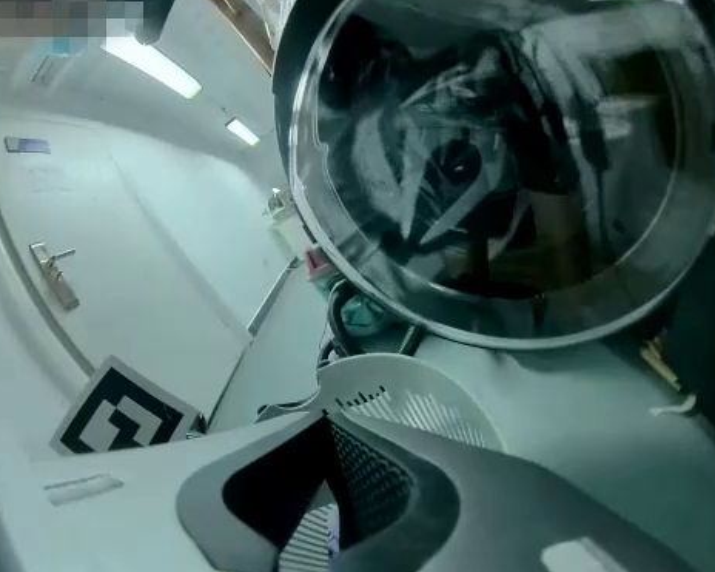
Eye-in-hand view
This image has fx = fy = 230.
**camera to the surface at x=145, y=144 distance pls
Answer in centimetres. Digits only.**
145.1

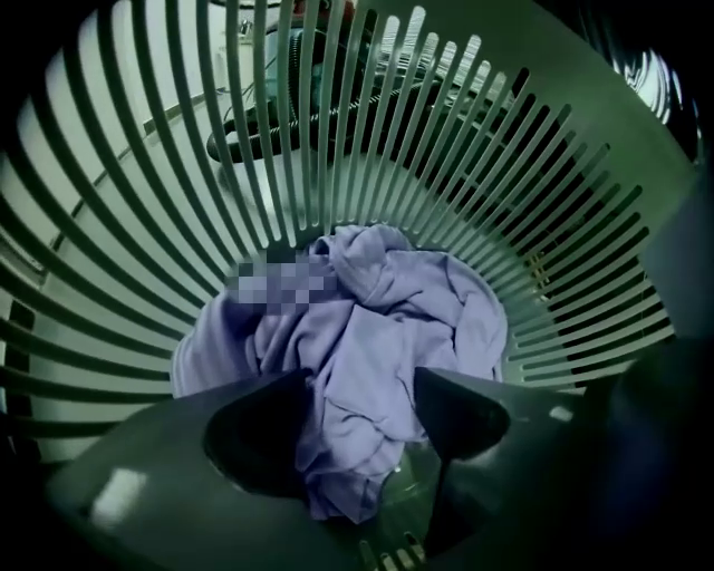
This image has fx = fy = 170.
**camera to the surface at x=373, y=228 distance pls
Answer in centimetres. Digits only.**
14.3

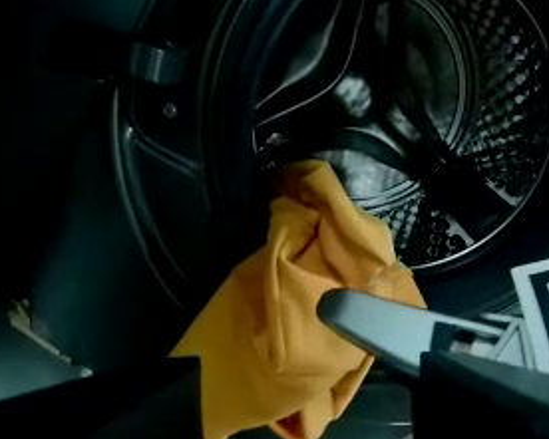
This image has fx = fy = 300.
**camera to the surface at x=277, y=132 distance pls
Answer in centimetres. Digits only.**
65.0

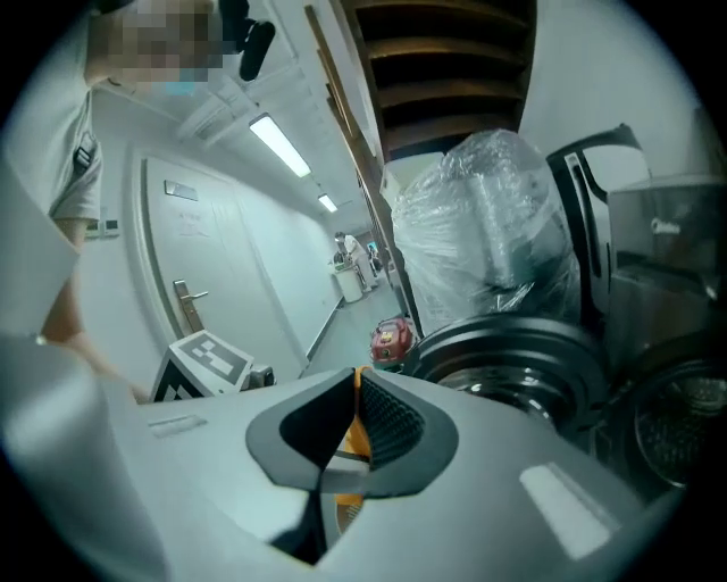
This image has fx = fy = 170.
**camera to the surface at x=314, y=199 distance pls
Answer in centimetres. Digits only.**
371.6

